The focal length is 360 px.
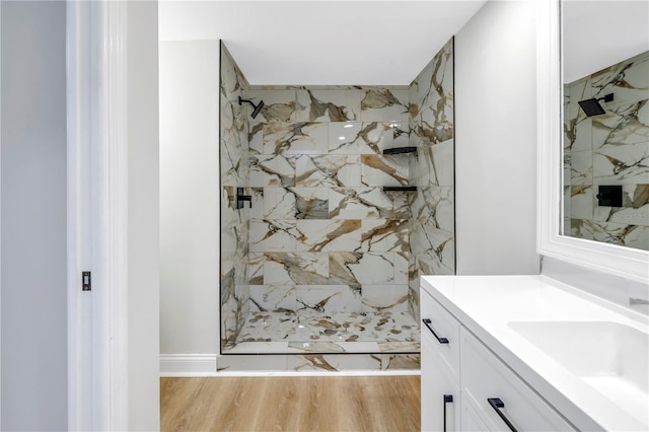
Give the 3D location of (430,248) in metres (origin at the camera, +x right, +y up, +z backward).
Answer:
(0.93, -0.29, -3.12)

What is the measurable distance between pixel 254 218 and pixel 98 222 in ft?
9.14

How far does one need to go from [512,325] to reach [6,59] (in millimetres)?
1687

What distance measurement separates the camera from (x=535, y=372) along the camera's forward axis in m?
0.75

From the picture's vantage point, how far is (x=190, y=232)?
8.89ft

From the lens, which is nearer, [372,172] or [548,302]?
[548,302]

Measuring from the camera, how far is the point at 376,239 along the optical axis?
389cm

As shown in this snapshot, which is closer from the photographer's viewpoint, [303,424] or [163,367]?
[303,424]

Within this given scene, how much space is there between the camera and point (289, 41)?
2678mm

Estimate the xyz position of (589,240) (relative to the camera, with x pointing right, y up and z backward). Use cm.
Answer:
(96, -9, -129)

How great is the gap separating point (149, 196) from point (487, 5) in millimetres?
2149

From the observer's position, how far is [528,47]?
5.57 feet

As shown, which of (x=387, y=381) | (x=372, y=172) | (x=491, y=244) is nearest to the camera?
(x=491, y=244)

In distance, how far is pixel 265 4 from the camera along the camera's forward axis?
85.9 inches

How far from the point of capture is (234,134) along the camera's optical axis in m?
3.14

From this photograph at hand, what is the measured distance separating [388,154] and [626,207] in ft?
9.07

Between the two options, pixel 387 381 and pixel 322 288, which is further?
pixel 322 288

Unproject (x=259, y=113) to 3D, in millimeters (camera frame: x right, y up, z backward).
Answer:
(-702, 1105, -3820)

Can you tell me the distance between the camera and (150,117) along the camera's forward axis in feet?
4.47

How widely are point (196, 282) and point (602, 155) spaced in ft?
8.34

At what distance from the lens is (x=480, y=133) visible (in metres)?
2.18

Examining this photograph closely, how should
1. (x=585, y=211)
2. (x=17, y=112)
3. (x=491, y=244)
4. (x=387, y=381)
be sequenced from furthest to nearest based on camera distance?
(x=387, y=381) > (x=491, y=244) > (x=585, y=211) > (x=17, y=112)

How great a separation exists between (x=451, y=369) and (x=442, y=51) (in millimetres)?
2446
